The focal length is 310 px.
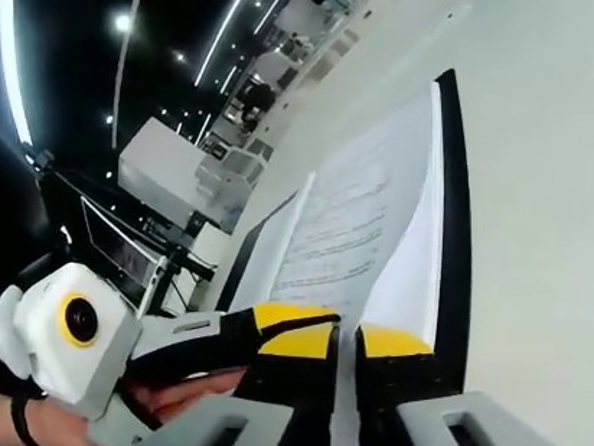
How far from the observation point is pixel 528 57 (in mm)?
132

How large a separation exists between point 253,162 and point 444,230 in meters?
3.35

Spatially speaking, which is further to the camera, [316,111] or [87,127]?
[87,127]

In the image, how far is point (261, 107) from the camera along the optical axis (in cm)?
450.7

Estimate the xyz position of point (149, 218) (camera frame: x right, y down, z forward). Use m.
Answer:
(-2.548, -0.024, 4.805)

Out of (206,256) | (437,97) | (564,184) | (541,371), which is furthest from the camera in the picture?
(206,256)

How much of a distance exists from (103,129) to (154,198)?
1.39 meters

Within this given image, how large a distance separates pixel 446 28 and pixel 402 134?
0.19 m

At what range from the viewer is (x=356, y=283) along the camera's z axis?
0.17 m

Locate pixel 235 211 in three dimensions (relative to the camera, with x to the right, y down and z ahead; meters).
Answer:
(-0.881, -0.155, 4.316)

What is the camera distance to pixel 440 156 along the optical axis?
0.17m

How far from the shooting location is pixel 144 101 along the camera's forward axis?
4.17 m

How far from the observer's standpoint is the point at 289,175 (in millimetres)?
562

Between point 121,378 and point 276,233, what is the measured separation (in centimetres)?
29.0

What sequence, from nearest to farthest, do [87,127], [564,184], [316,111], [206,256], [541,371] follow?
[541,371], [564,184], [316,111], [206,256], [87,127]

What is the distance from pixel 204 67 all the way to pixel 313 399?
5669mm

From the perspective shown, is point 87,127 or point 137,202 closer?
point 87,127

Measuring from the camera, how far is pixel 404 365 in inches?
3.11

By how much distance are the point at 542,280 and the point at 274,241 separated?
12.94 inches

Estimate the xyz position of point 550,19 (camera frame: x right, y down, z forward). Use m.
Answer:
(0.173, -0.140, 0.120)

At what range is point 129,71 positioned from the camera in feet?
10.89

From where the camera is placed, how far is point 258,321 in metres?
0.17
